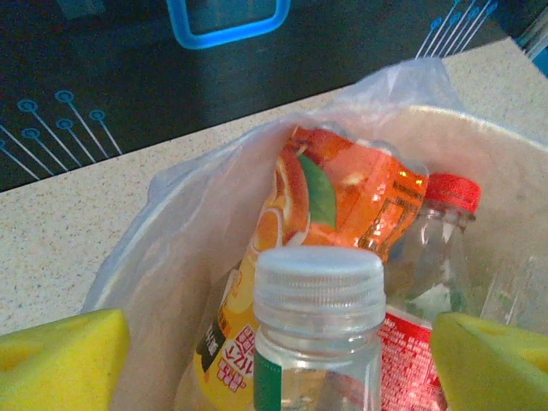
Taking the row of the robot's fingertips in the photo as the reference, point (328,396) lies below it.
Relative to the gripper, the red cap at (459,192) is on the right.
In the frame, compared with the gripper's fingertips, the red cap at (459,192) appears higher.
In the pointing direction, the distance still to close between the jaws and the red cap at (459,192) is 10 cm.
